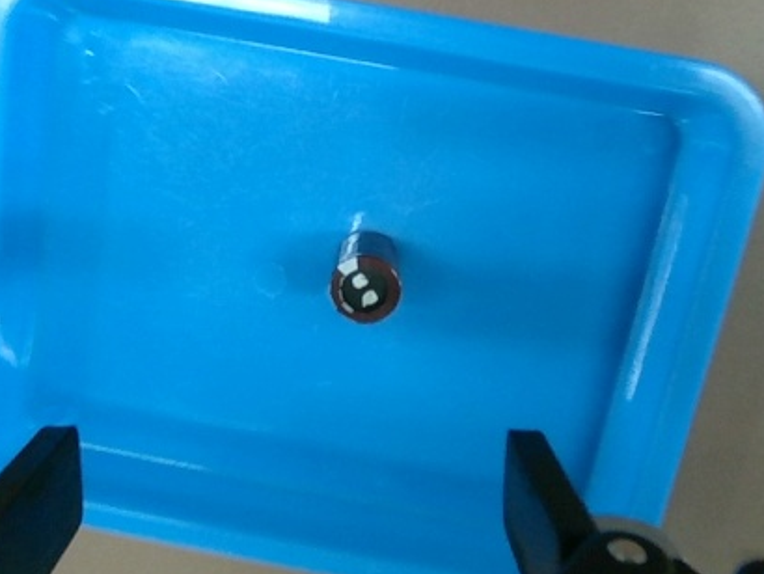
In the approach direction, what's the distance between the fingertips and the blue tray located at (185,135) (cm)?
17.8 cm.

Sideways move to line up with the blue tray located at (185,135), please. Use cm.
6.0 cm to the left.

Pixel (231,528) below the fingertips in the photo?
Yes.

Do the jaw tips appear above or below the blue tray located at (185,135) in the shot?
Below.

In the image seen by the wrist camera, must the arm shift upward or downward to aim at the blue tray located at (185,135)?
Up.

